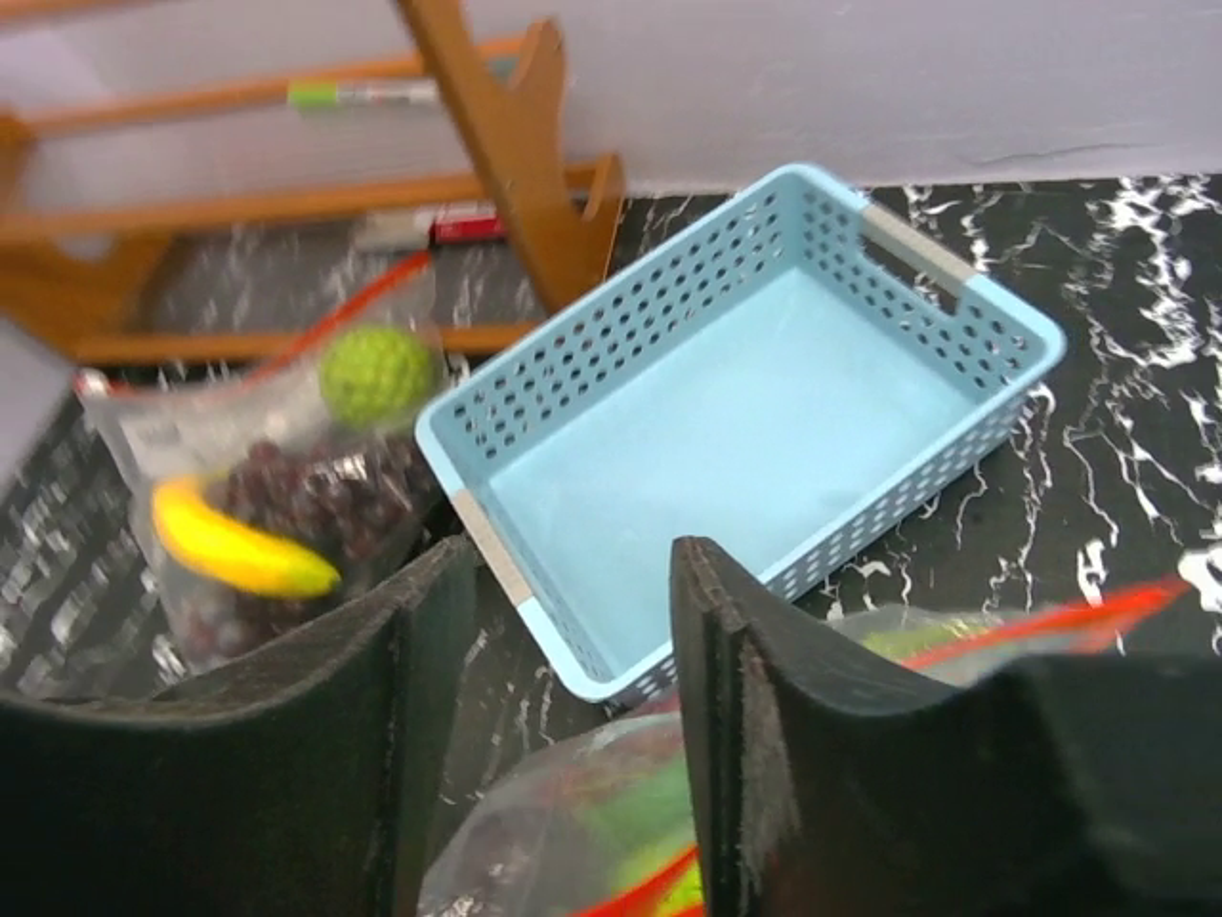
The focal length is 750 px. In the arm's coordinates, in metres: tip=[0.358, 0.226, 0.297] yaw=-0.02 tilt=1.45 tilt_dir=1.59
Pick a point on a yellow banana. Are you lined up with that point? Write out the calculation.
Yellow banana: at (210, 543)
Going straight down, the gripper lands at: (743, 782)
Gap right in the image ≈ -0.282 m
Gap up in the image ≈ 0.131 m
Image right, in the arm's axes = (cos(yaw), sin(yaw)) = (cos(-0.02), sin(-0.02)) = (1.000, -0.020)
Image up, in the arm's axes = (-sin(yaw), cos(yaw)) = (0.020, 1.000)
Move = gap right * image right + gap up * image up = -0.282 * (1.000, -0.020) + 0.131 * (0.020, 1.000) = (-0.279, 0.137) m
New position = tip + move = (0.358, 0.226) + (-0.279, 0.137) = (0.079, 0.363) m
Length of the move = sqrt((-0.279)^2 + 0.137^2) = 0.311 m
Lined up (within 0.02 m)? 0.311 >= 0.02, so no
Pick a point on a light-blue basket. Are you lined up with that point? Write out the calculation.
Light-blue basket: at (757, 392)
Going straight down, the gripper lands at: (743, 782)
Gap right in the image ≈ 0.034 m
Gap up in the image ≈ 0.235 m
Image right, in the arm's axes = (cos(yaw), sin(yaw)) = (cos(-0.02), sin(-0.02)) = (1.000, -0.020)
Image up, in the arm's axes = (-sin(yaw), cos(yaw)) = (0.020, 1.000)
Move = gap right * image right + gap up * image up = 0.034 * (1.000, -0.020) + 0.235 * (0.020, 1.000) = (0.039, 0.234) m
New position = tip + move = (0.358, 0.226) + (0.039, 0.234) = (0.397, 0.460) m
Length of the move = sqrt(0.039^2 + 0.234^2) = 0.237 m
Lined up (within 0.02 m)? 0.237 >= 0.02, so no
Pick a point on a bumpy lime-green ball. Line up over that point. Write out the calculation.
Bumpy lime-green ball: at (379, 371)
Going straight down, the gripper lands at: (743, 782)
Gap right in the image ≈ -0.201 m
Gap up in the image ≈ 0.251 m
Image right, in the arm's axes = (cos(yaw), sin(yaw)) = (cos(-0.02), sin(-0.02)) = (1.000, -0.020)
Image up, in the arm's axes = (-sin(yaw), cos(yaw)) = (0.020, 1.000)
Move = gap right * image right + gap up * image up = -0.201 * (1.000, -0.020) + 0.251 * (0.020, 1.000) = (-0.196, 0.255) m
New position = tip + move = (0.358, 0.226) + (-0.196, 0.255) = (0.162, 0.481) m
Length of the move = sqrt((-0.196)^2 + 0.255^2) = 0.322 m
Lined up already (within 0.02 m)? 0.322 >= 0.02, so no
